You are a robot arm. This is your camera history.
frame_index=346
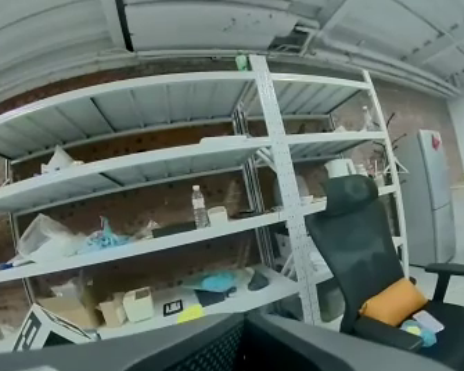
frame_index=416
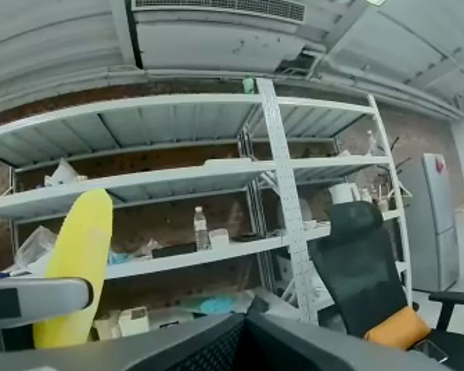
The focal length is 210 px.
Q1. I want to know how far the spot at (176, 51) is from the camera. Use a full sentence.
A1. Seen from the camera, the spot at (176, 51) lies at a depth of 5.1 ft.

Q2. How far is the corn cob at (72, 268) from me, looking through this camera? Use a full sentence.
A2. The z-distance from the camera to the corn cob at (72, 268) is 0.5 ft.

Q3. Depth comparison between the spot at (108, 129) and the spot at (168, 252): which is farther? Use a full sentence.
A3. Between the spot at (108, 129) and the spot at (168, 252), the one lying at greater depth is the spot at (108, 129).

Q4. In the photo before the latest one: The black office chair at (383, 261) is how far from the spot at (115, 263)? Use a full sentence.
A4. The estimated distance from the black office chair at (383, 261) to the spot at (115, 263) is 5.7 ft.

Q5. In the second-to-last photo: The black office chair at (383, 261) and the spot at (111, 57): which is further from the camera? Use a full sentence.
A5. Out of the black office chair at (383, 261) and the spot at (111, 57), the one further from the camera is the spot at (111, 57).

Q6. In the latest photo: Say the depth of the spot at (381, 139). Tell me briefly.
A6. The depth of the spot at (381, 139) is 4.6 ft.

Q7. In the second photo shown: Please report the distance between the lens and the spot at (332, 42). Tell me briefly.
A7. The depth at the spot at (332, 42) is 5.7 ft.

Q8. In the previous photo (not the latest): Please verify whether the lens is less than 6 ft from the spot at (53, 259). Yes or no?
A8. Yes

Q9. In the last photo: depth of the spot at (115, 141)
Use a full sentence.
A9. Relative to the camera, the spot at (115, 141) sits at a depth of 4.6 ft.

